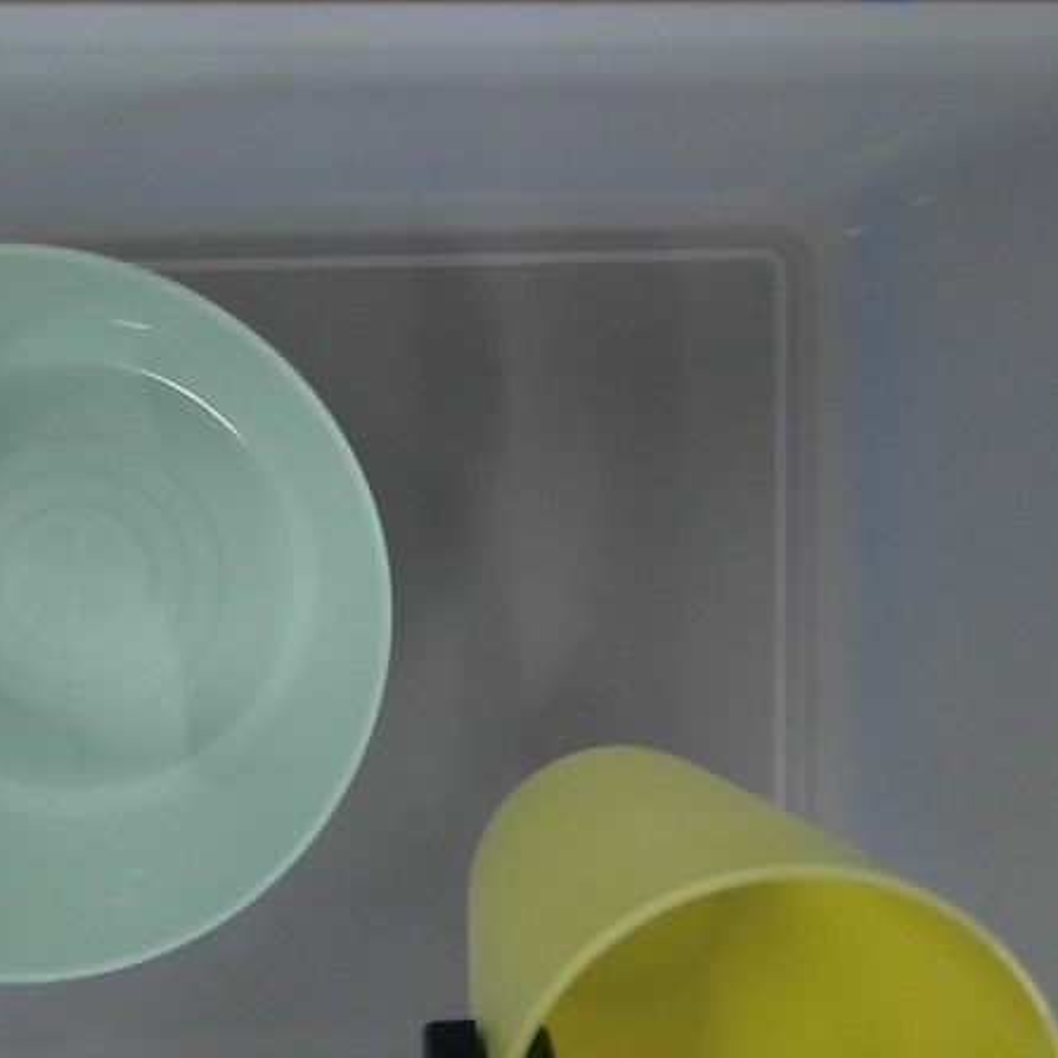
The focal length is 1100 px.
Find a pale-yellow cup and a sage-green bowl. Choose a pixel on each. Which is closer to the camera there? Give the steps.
Pale-yellow cup: pixel (668, 893), depth ≈ 15.8 cm
Sage-green bowl: pixel (8, 609), depth ≈ 21.6 cm
Comparison: 15.8 < 21.6
Closer to the camera: pale-yellow cup
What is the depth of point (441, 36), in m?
0.121
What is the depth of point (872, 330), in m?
0.228
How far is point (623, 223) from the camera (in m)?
0.219
